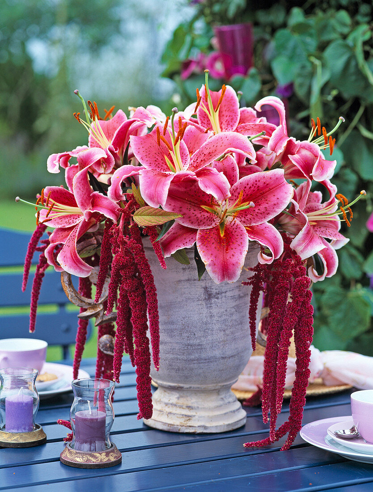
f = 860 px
Is the purple candle near 90,430 farther from the camera than the woven placemat near 310,390, or is it the other way around? The woven placemat.
Of the white plate near 60,380 and the glass candle holder near 91,414, which sits deeper in the scene? The white plate.
Give the 3D distance separating the red amaranthus tassel near 280,338 and the white plate near 60,380. Give it in meters. Round it. 0.5 m.
Distance of the stone urn vase near 200,348 from the lens, in meters? Round it. 1.3 m.
Where along the depth axis is the red amaranthus tassel near 280,338, counting from the camera, in meters? Round it. 1.2 m.
